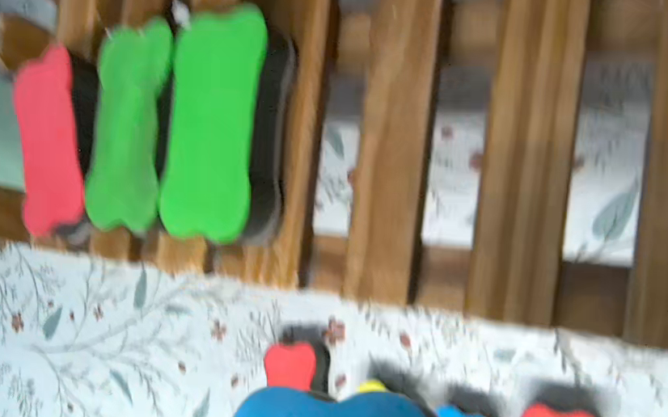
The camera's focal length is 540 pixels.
Out of point (147, 250) and point (477, 10), the one further from the camera is point (147, 250).
Out of point (337, 75) and point (228, 415), the one further from the camera is point (228, 415).
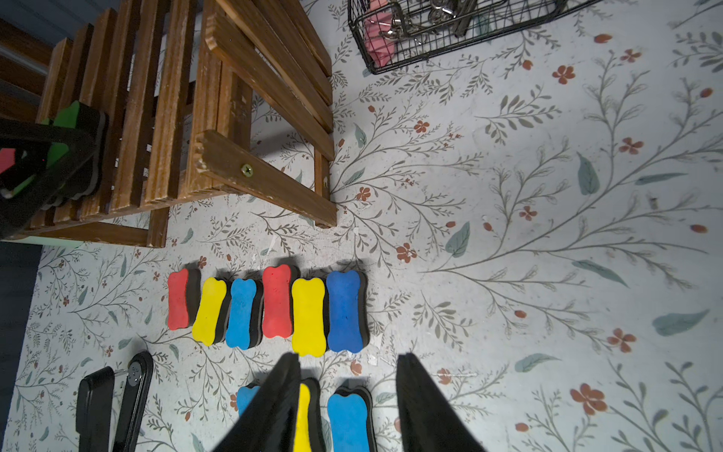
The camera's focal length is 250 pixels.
Out of point (251, 348) and point (85, 363), the one further from the camera is point (85, 363).
Out of point (287, 157) and point (73, 217), the one further from the camera is point (287, 157).
